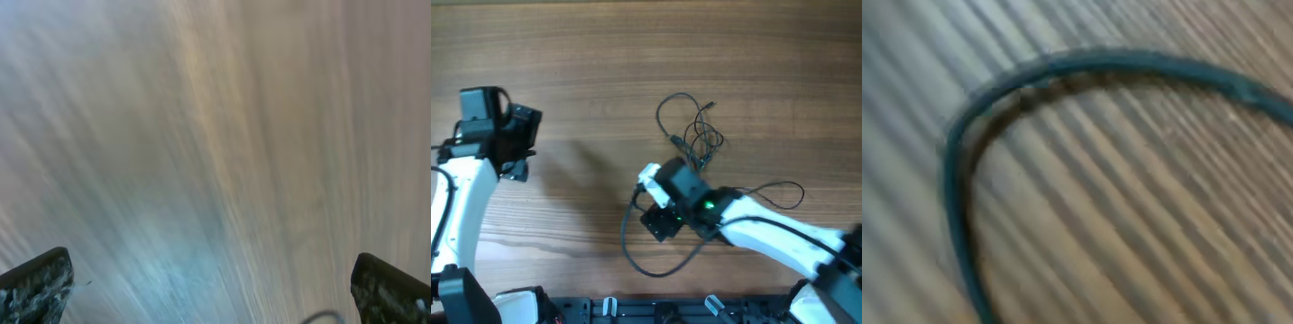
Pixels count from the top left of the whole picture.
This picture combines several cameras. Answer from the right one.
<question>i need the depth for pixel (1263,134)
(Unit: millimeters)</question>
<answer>about 115 mm</answer>
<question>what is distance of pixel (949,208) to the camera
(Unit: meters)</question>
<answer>about 0.117 m</answer>
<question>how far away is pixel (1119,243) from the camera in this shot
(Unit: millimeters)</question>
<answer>about 116 mm</answer>
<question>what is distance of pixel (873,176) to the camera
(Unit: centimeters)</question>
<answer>about 12.2 cm</answer>
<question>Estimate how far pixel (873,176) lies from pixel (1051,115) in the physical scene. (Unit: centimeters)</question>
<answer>about 4.1 cm</answer>
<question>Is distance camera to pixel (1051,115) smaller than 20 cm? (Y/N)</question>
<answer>Y</answer>
